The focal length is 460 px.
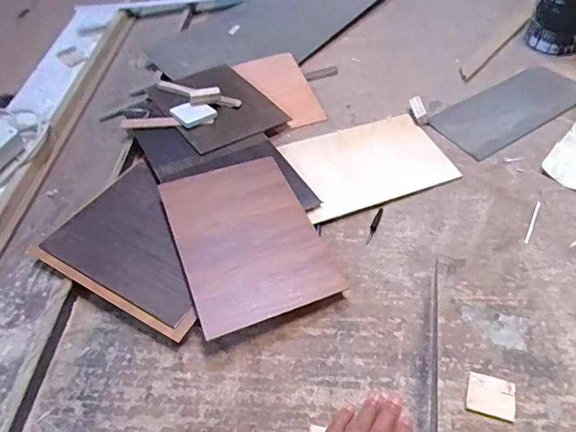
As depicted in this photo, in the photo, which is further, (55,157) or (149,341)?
(55,157)

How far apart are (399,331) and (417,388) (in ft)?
0.221

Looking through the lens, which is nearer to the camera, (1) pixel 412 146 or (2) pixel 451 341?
(2) pixel 451 341

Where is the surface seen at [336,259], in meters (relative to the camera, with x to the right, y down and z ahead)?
(0.065, 0.058, 0.604)

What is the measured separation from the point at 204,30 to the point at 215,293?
662mm

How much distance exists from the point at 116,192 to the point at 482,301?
52.7 centimetres

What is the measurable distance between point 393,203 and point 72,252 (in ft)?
1.464

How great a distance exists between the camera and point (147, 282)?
57.3 centimetres

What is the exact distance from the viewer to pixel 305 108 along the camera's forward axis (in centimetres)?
80.5

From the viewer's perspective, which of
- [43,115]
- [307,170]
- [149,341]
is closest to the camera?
[149,341]

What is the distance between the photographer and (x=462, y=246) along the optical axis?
61.1cm

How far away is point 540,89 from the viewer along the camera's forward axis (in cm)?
81.4

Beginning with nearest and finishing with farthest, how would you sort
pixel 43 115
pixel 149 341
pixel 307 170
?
pixel 149 341, pixel 307 170, pixel 43 115

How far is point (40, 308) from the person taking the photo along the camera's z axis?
57.6cm

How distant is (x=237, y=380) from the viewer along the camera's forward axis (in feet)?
1.694

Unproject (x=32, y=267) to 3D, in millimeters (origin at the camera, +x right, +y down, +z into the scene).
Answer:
(-346, 70, 619)

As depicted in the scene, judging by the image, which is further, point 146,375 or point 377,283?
point 377,283

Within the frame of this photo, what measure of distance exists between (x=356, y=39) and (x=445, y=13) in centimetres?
21.8

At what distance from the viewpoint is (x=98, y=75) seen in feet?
2.915

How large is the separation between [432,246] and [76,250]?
47.2 cm

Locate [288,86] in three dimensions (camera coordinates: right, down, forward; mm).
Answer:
(2, -236, 832)

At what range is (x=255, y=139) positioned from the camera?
744 mm

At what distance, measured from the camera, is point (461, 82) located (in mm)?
831
